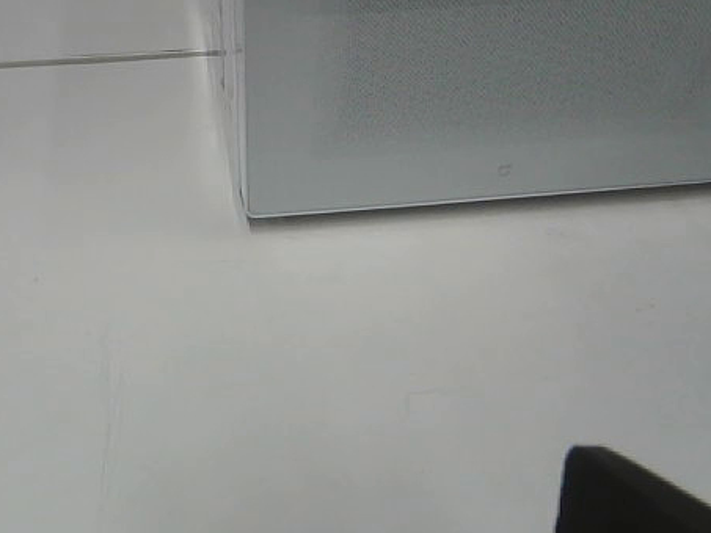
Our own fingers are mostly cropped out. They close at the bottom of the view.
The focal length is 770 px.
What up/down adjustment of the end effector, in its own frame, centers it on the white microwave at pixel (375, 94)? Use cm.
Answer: 3.7 up
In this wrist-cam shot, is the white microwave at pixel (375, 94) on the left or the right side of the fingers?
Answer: right
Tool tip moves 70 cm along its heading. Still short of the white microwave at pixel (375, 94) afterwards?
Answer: No.
